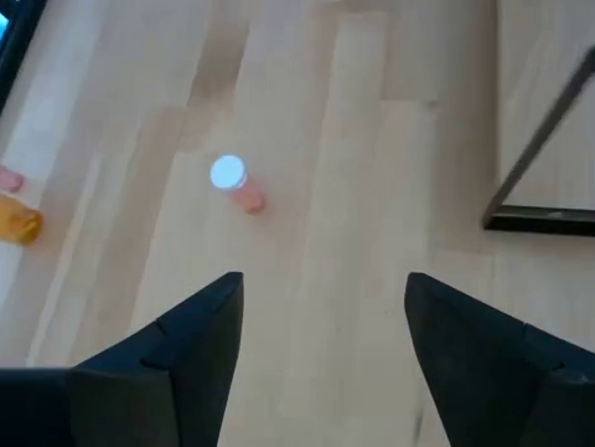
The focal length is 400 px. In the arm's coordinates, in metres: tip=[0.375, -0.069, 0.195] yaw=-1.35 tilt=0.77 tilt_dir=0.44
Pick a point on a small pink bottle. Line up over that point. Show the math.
Small pink bottle: pixel (234, 184)
Where the gripper would land: (357, 358)
Gap right in the picture: about -0.078 m
Gap up in the picture: about 0.116 m
Picture right, in the arm's axes = (cos(yaw), sin(yaw)) = (cos(-1.35), sin(-1.35)) = (0.219, -0.976)
Picture up, in the arm's axes = (-sin(yaw), cos(yaw)) = (0.976, 0.219)
Move = gap right * picture right + gap up * picture up = -0.078 * (0.219, -0.976) + 0.116 * (0.976, 0.219) = (0.096, 0.102) m
Target = tip + move = (0.375, -0.069) + (0.096, 0.102) = (0.471, 0.033) m
Length of the move = sqrt(0.096^2 + 0.102^2) = 0.140 m
Lined up to begin with (within 0.02 m)? 0.140 >= 0.02, so no
